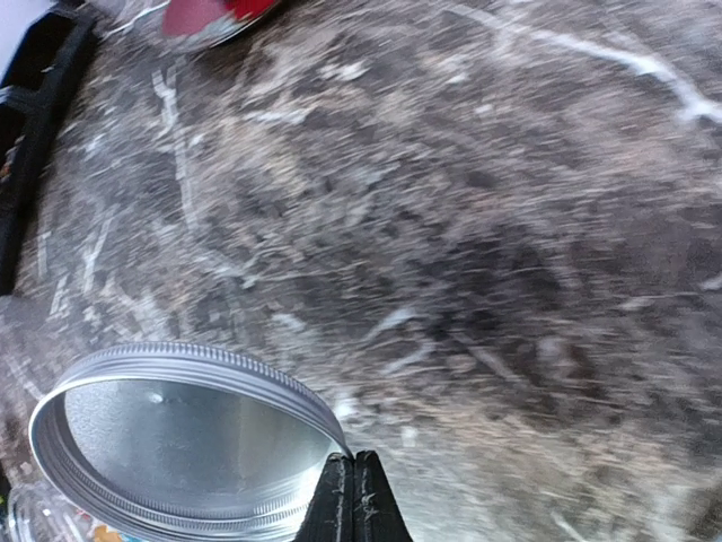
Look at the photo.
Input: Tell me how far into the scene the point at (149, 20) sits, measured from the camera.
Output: 29.8 cm, roughly.
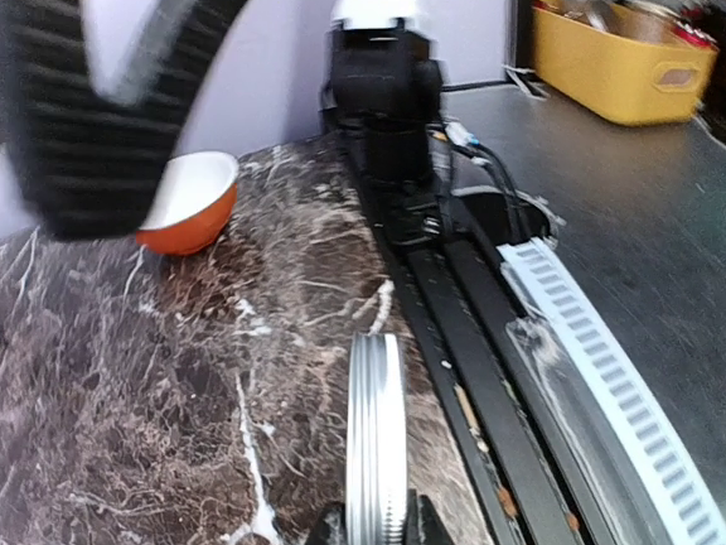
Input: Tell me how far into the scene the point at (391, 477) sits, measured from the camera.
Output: 8.0 cm, roughly.
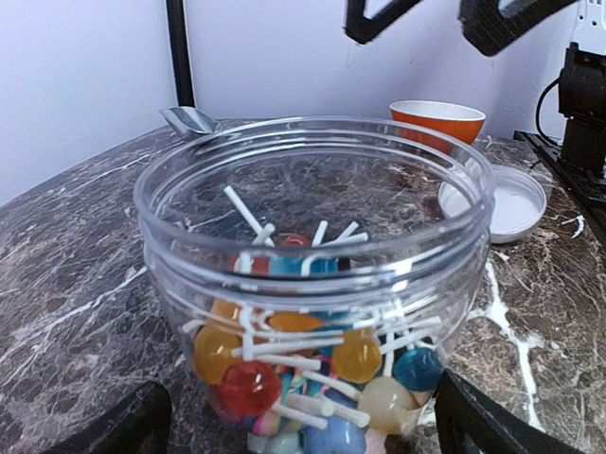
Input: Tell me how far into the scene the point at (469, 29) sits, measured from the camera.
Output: 7.8 cm, roughly.
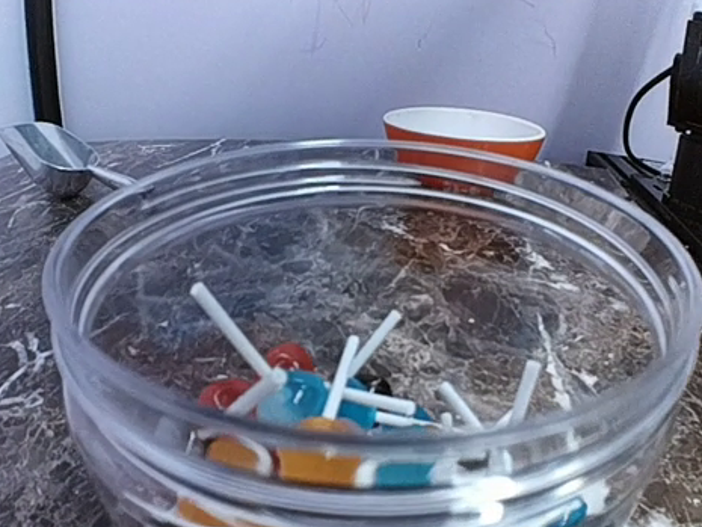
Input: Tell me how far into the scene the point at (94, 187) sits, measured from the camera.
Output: 40.0 cm, roughly.
